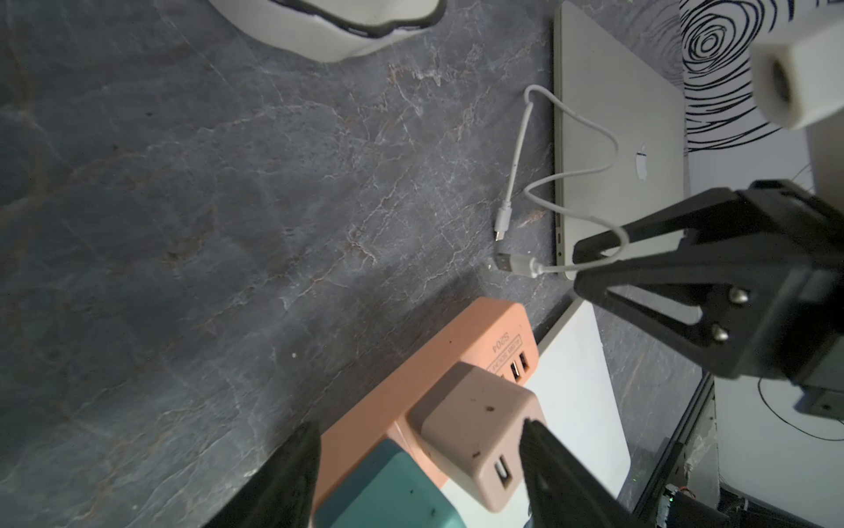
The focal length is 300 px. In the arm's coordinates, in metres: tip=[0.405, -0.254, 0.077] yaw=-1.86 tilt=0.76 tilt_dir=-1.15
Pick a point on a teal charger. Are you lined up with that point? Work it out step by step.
Teal charger: at (388, 496)
Spot straight below the gripper: (340, 372)
Error right in the image ≈ -0.002 m
Error up in the image ≈ -0.027 m
Image right, in the arm's axes = (cos(yaw), sin(yaw)) = (cos(-1.86), sin(-1.86)) = (-0.285, -0.958)
Image up, in the arm's axes = (-sin(yaw), cos(yaw)) = (0.958, -0.285)
Move = error right × image right + error up × image up = -0.002 × (-0.285, -0.958) + (-0.027) × (0.958, -0.285) = (-0.025, 0.010) m
Goal = tip + move = (0.405, -0.254) + (-0.025, 0.010) = (0.380, -0.244) m
Distance to move = √((-0.025)² + 0.010²) = 0.027 m
Lined up (within 0.02 m)? 0.027 ≥ 0.02, so no
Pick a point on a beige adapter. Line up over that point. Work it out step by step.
Beige adapter: at (470, 415)
Spot straight below the gripper: (340, 372)
Error right in the image ≈ 0.033 m
Error up in the image ≈ -0.007 m
Image right, in the arm's axes = (cos(yaw), sin(yaw)) = (cos(-1.86), sin(-1.86)) = (-0.285, -0.958)
Image up, in the arm's axes = (-sin(yaw), cos(yaw)) = (0.958, -0.285)
Move = error right × image right + error up × image up = 0.033 × (-0.285, -0.958) + (-0.007) × (0.958, -0.285) = (-0.016, -0.030) m
Goal = tip + move = (0.405, -0.254) + (-0.016, -0.030) = (0.389, -0.284) m
Distance to move = √((-0.016)² + (-0.030)²) = 0.034 m
Lined up before moving (within 0.02 m)? 0.034 ≥ 0.02, so no
